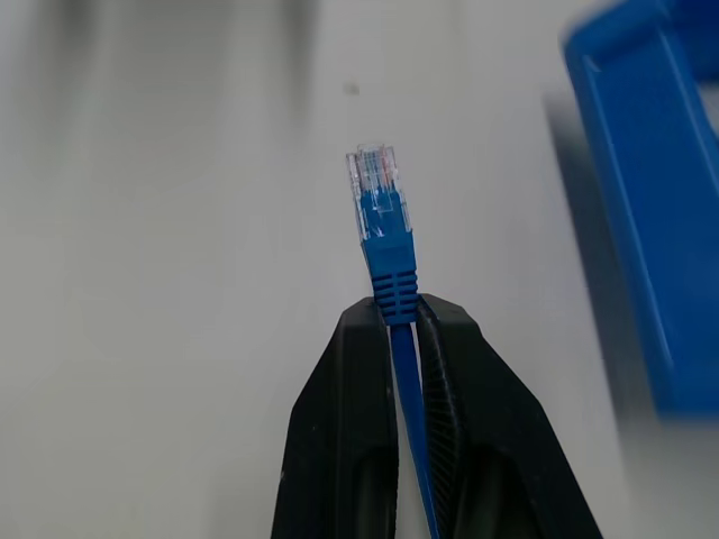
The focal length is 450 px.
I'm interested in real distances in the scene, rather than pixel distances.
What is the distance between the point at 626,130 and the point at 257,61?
13.5 centimetres

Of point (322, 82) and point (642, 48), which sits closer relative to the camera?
point (642, 48)

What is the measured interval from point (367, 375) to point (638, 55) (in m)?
0.13

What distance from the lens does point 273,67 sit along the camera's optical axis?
6.94 inches

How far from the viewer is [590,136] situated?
0.14 metres

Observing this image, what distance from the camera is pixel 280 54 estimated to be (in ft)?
0.58

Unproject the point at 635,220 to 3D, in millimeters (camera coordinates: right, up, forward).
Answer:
(80, 14, 124)

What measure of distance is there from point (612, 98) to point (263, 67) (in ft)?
0.41

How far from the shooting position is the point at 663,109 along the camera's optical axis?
0.402 feet

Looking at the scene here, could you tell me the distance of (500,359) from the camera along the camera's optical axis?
73 millimetres

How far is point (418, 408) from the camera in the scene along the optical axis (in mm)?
97

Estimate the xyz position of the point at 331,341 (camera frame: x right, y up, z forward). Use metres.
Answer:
(-0.004, -0.013, 0.081)

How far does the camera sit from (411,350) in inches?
3.87

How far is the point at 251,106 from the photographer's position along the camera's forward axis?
0.17m

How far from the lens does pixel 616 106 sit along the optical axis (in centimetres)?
13.1

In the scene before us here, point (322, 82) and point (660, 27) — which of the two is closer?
point (660, 27)

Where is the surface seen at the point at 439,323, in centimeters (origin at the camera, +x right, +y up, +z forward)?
(1.6, -1.0, 8.0)

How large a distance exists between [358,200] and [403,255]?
0.052 ft

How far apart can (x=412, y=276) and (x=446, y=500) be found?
0.04 metres

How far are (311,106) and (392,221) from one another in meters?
0.10

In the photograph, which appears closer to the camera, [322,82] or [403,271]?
[403,271]
